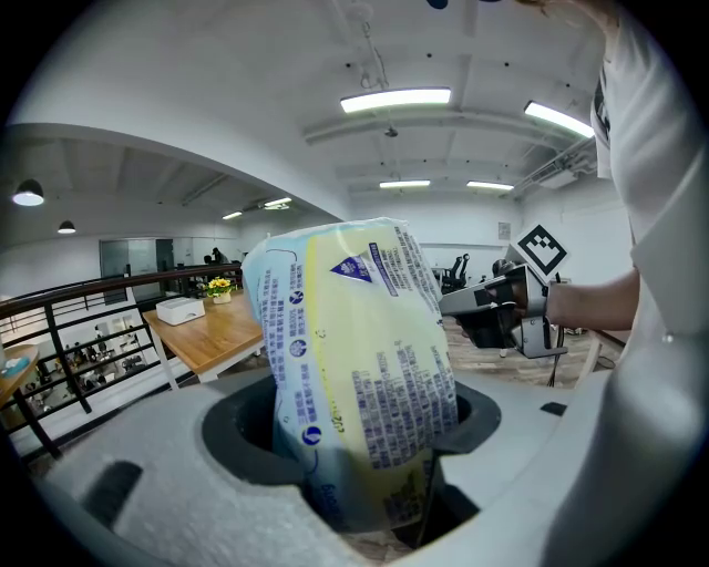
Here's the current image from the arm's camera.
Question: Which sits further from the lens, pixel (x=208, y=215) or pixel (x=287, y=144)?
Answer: pixel (x=208, y=215)

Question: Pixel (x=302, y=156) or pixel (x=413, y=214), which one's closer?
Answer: pixel (x=302, y=156)

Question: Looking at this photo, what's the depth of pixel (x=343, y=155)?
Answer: 3.45 m

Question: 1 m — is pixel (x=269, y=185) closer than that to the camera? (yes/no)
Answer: no

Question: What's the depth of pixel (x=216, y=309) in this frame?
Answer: 0.87 m

